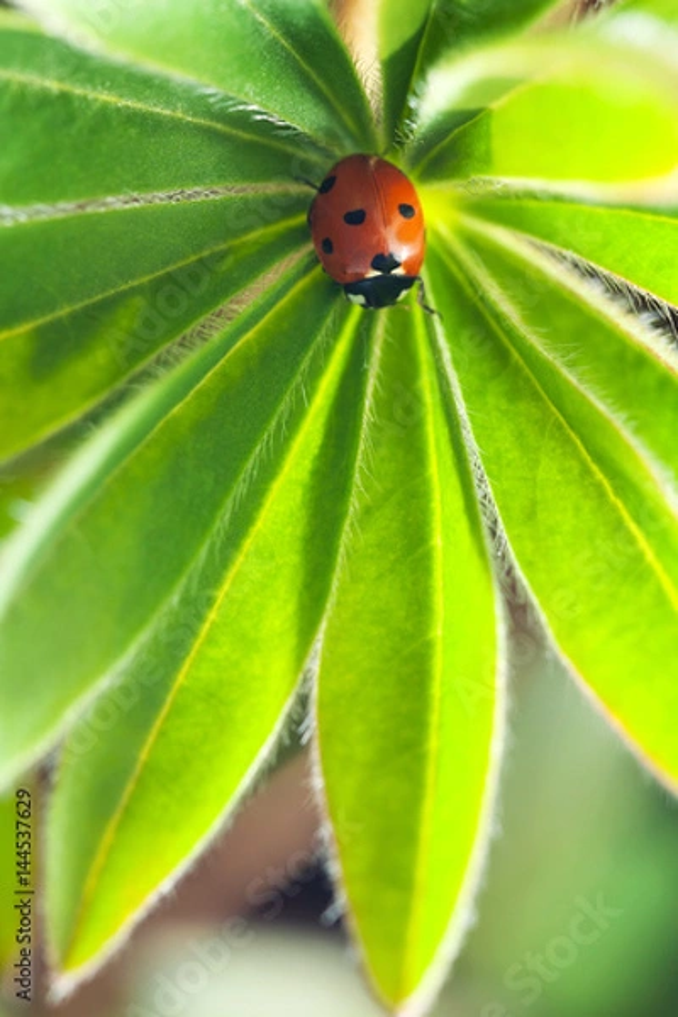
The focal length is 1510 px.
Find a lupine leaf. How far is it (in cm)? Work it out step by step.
Position in the image: (409, 670)
Opposite edges: (399, 1005), (414, 319)
Span in the image = √((414 − 399)² + (1005 − 319)²) = 686 px
Actual span ≈ 3.3 cm
Distance from the camera = focal length × actual span ÷ span in the image = 1510 × 3.3 ÷ 686 = 7.3 cm
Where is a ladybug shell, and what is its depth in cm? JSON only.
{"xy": [366, 221], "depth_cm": 6.9}
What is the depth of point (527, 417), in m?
0.073
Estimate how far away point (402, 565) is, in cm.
7.4
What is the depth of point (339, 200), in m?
0.069
